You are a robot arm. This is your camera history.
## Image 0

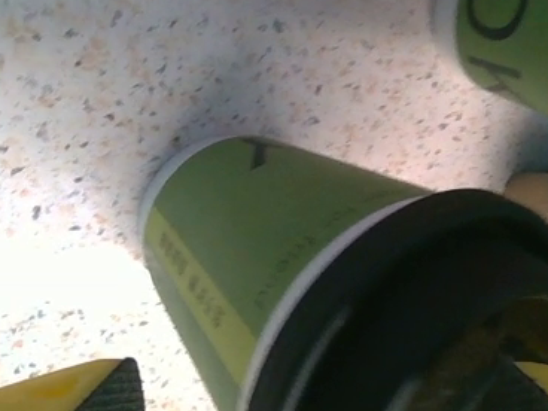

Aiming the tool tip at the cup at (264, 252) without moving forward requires 1.1 centimeters to the left and 0.4 centimeters up.
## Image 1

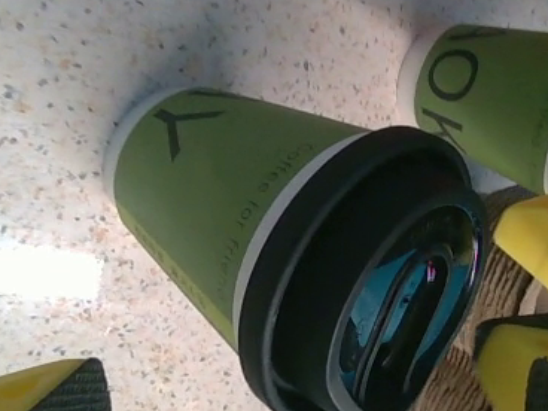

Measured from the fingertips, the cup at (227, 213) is 6.8 centimeters away.
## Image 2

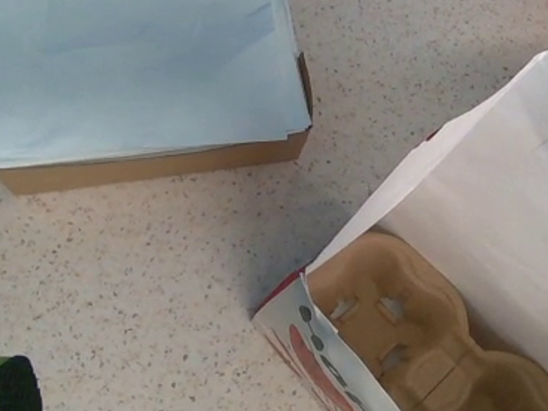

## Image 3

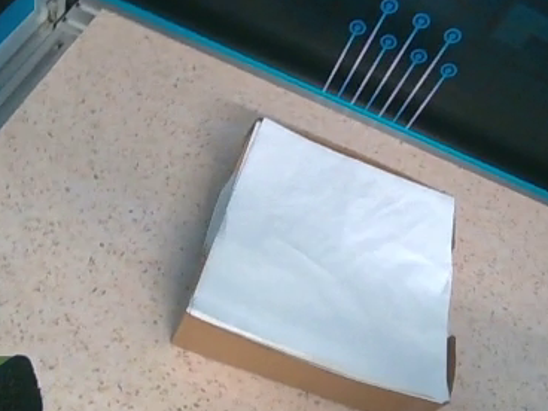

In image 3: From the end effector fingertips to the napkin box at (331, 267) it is 36.9 centimeters.
